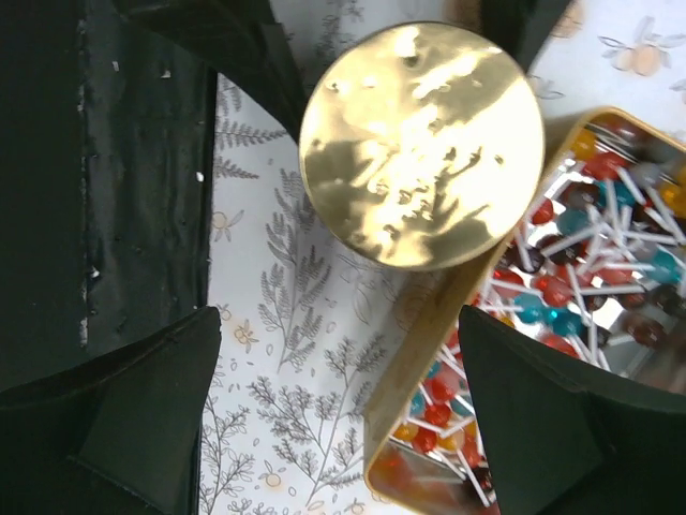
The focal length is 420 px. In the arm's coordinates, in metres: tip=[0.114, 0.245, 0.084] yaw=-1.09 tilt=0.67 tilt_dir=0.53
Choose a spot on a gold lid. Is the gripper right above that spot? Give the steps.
Gold lid: at (422, 131)
Where the gripper would land: (346, 270)
Gap right in the picture ≈ 0.027 m
Gap up in the picture ≈ 0.064 m
Picture right, in the arm's axes = (cos(yaw), sin(yaw)) = (cos(-1.09), sin(-1.09)) = (0.462, -0.887)
Picture up, in the arm's axes = (-sin(yaw), cos(yaw)) = (0.887, 0.462)
Move = gap right × picture right + gap up × picture up = 0.027 × (0.462, -0.887) + 0.064 × (0.887, 0.462) = (0.069, 0.006) m
New position = tip + move = (0.114, 0.245) + (0.069, 0.006) = (0.183, 0.251) m
Distance to move = √(0.069² + 0.006²) = 0.069 m
Lined up (within 0.02 m)? 0.069 ≥ 0.02, so no
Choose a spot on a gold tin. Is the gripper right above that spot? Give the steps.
Gold tin: at (436, 498)
Where the gripper would land: (346, 270)
Gap right in the picture ≈ 0.049 m
Gap up in the picture ≈ -0.122 m
Picture right, in the arm's axes = (cos(yaw), sin(yaw)) = (cos(-1.09), sin(-1.09)) = (0.462, -0.887)
Picture up, in the arm's axes = (-sin(yaw), cos(yaw)) = (0.887, 0.462)
Move = gap right × picture right + gap up × picture up = 0.049 × (0.462, -0.887) + (-0.122) × (0.887, 0.462) = (-0.086, -0.100) m
New position = tip + move = (0.114, 0.245) + (-0.086, -0.100) = (0.028, 0.145) m
Distance to move = √((-0.086)² + (-0.100)²) = 0.132 m
Lined up (within 0.02 m)? 0.132 ≥ 0.02, so no
